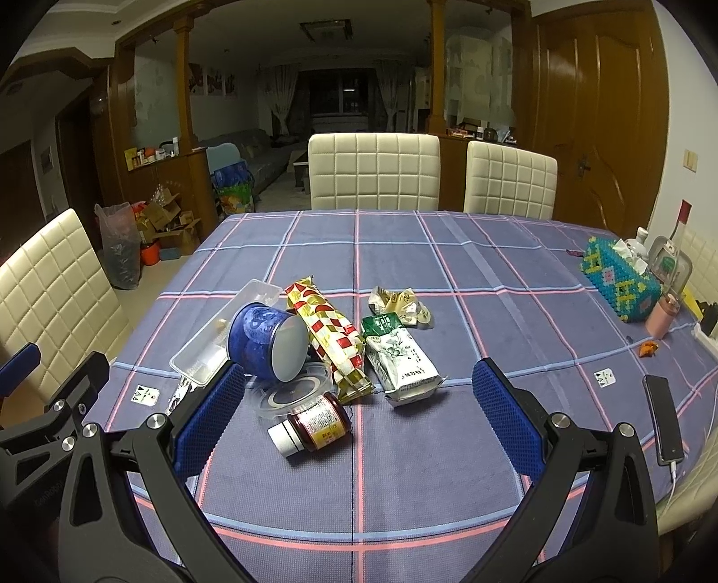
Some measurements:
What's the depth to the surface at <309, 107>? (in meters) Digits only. 4.991
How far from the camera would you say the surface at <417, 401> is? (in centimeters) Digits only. 27.4
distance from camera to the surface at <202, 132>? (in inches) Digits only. 120.9
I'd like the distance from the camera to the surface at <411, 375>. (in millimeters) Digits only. 258
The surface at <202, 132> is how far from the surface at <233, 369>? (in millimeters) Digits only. 4354
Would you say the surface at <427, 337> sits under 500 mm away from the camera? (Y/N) Y
